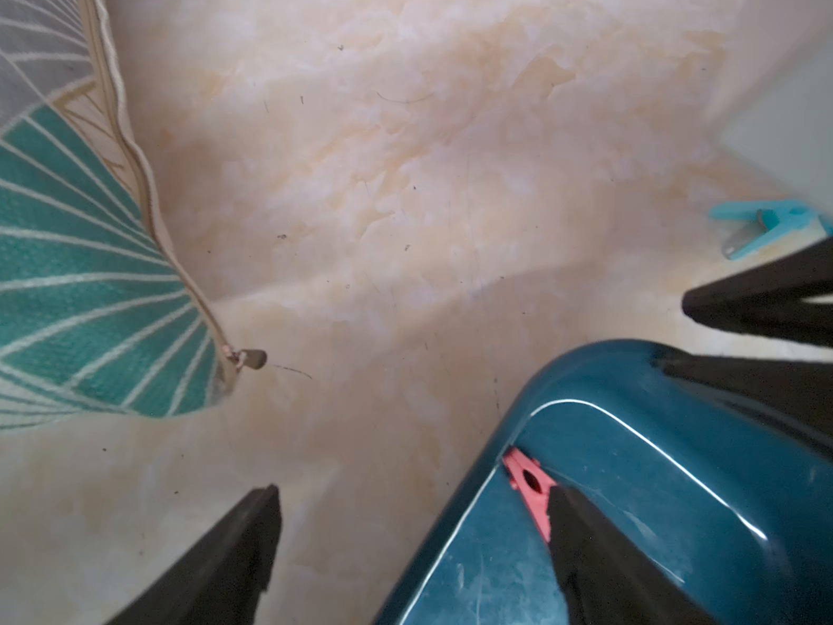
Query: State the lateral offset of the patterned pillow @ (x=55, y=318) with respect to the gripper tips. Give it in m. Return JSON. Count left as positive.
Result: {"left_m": 0.090}
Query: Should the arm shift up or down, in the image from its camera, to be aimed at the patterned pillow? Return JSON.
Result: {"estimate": "up"}
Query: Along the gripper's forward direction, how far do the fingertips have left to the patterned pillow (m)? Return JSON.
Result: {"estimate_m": 0.017}
